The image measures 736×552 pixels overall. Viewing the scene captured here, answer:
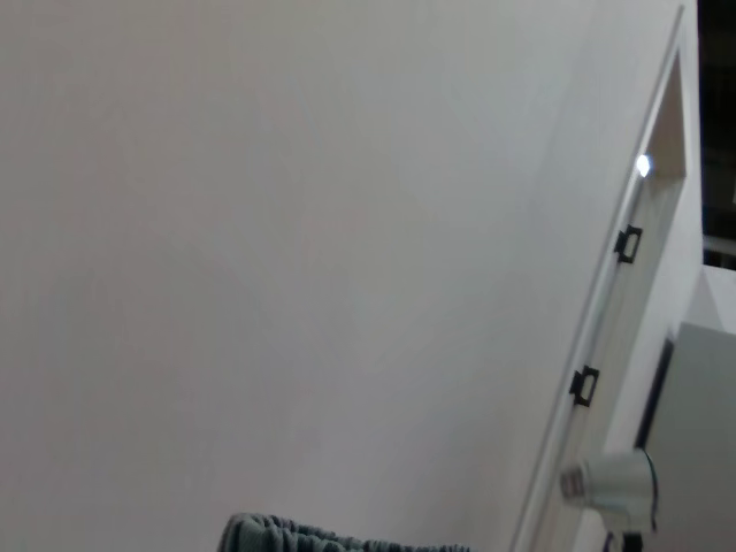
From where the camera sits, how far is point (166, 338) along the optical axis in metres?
0.42

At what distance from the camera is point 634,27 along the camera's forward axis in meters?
1.24

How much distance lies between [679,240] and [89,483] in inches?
113.56

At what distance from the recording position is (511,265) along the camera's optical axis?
96.3cm

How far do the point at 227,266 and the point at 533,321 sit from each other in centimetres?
76.5

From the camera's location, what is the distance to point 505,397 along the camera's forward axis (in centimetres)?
108.3

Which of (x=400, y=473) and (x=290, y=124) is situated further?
(x=400, y=473)

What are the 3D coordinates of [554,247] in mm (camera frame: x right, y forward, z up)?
(313, 1132, 51)

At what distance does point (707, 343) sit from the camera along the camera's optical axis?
4131 millimetres

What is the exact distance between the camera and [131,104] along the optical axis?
367 millimetres

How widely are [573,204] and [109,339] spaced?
93.8 centimetres

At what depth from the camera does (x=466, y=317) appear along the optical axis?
85.7cm

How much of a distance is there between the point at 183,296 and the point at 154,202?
0.06 metres

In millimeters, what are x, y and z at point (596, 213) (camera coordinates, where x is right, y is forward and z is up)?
(444, 1327, 125)

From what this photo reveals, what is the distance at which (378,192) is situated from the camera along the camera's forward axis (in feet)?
1.97

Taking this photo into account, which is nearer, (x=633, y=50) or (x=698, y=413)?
(x=633, y=50)

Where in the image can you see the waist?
(346, 542)

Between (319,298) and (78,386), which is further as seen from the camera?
(319,298)
